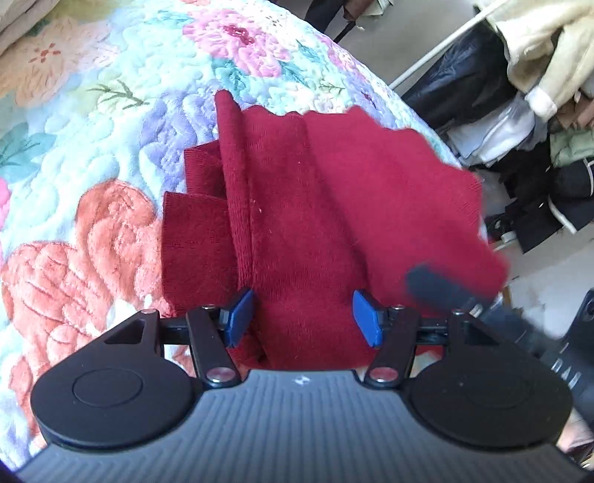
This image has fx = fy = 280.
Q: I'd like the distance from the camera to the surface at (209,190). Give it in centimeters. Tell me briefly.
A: 17.1cm or so.
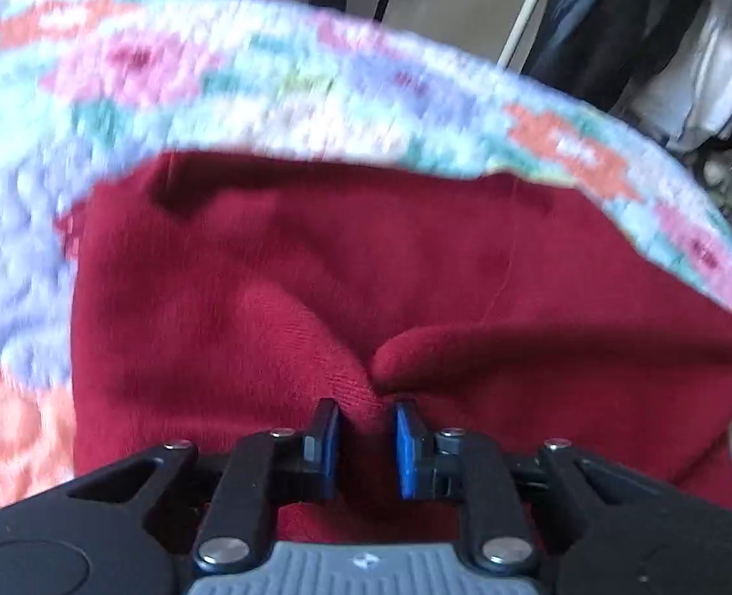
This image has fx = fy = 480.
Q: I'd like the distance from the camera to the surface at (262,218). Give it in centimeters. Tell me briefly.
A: 22.7cm or so.
